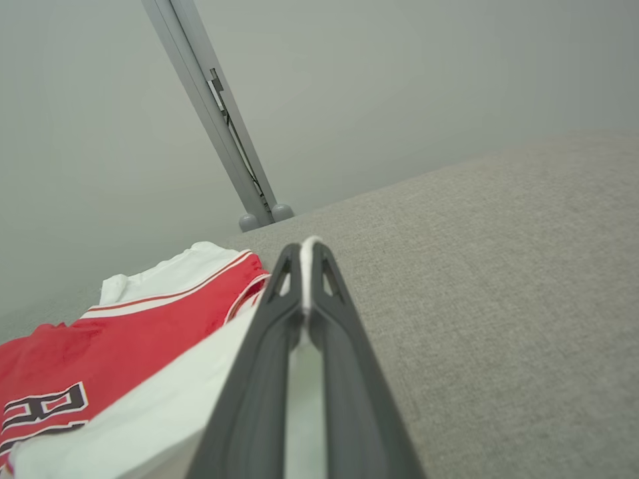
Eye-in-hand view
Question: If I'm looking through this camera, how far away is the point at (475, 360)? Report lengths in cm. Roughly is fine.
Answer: 16 cm

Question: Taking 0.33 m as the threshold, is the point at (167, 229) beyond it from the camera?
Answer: yep

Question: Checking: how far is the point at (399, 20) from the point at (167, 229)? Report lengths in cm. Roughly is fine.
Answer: 55 cm

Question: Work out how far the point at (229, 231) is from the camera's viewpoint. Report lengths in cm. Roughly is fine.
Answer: 66 cm

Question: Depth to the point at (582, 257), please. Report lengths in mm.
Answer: 193 mm

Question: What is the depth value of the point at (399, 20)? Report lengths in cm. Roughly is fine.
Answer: 49 cm

